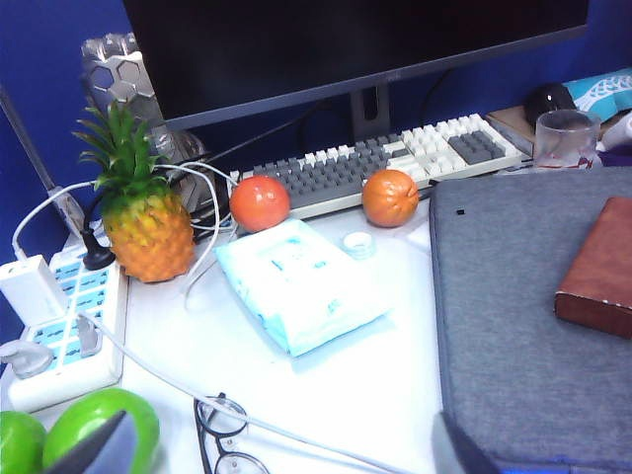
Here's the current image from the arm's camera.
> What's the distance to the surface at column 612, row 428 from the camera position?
About 0.318 meters.
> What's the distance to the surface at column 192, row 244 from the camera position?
About 0.598 meters.
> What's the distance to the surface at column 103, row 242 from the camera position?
About 0.606 meters.
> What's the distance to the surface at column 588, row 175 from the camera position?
About 0.577 meters.
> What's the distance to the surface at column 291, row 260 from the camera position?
About 0.513 meters.
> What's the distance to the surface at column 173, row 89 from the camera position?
About 0.548 meters.
